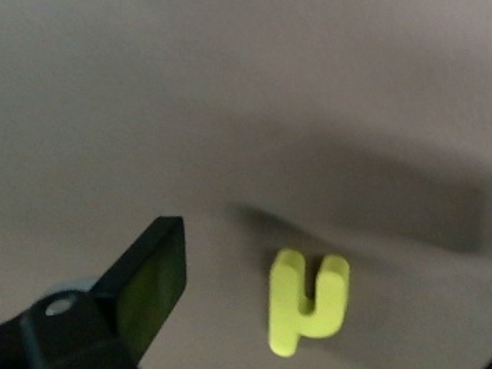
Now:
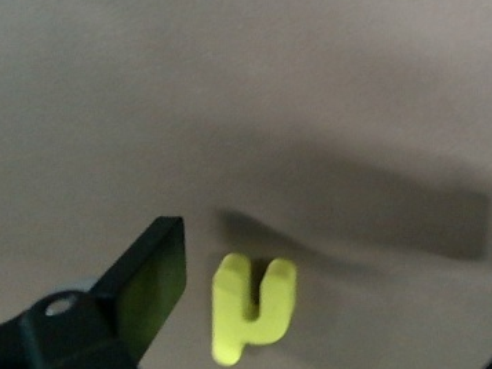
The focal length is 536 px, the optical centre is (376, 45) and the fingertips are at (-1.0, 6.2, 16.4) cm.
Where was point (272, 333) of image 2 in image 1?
[327, 327]
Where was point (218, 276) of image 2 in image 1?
[274, 270]
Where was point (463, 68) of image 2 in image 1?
out of view
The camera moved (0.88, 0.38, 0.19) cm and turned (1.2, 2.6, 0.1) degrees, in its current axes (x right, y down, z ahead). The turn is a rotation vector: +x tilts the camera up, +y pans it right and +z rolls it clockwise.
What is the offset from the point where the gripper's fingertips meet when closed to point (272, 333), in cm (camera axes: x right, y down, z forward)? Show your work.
Match in image 1: (327, 327)
Lens distortion: small
With the camera's turn undone = (327, 327) rotated by (-1.2, -2.6, -0.1) degrees = (302, 343)
Shift in x = 302 - 272 = 30 px
Pixels from centre = 302 - 376 = -74 px
Depth = (focal length · move right - pixels from centre · move ahead) / shift = (536 · 0.88 - (-74) · 0.19) / 30 = (471.68 - (-14.06)) / 30 = 485.74 / 30 = 16.2 cm
Right of the camera = (x - centre x) · depth / focal length = (272 - 376) · 16.2 / 536 = -3.1 cm
Down from the camera = (y - centre y) · depth / focal length = (333 - 45) · 16.2 / 536 = 8.7 cm
From the fingertips = (right, down, depth) - fingertips = (-3.1, 8.7, 16.2) - (-1.0, 6.2, 16.4) = (-2.1, 2.5, -0.2) cm
Between the fingers? no
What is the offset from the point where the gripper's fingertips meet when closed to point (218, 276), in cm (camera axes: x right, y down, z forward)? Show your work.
Match in image 1: (274, 270)
Lens distortion: small
With the camera's turn undone = (274, 270) rotated by (-1.2, -2.6, -0.1) degrees = (248, 286)
Shift in x = 248 - 218 = 30 px
Pixels from centre = 248 - 376 = -128 px
Depth = (focal length · move right - pixels from centre · move ahead) / shift = (536 · 0.88 - (-128) · 0.19) / 30 = (471.68 - (-24.32)) / 30 = 496 / 30 = 16.5 cm
Right of the camera = (x - centre x) · depth / focal length = (218 - 376) · 16.5 / 536 = -4.9 cm
Down from the camera = (y - centre y) · depth / focal length = (276 - 45) · 16.5 / 536 = 7.1 cm
From the fingertips = (right, down, depth) - fingertips = (-4.9, 7.1, 16.5) - (-1.0, 6.2, 16.4) = (-3.9, 0.9, 0.1) cm
Between the fingers? maybe
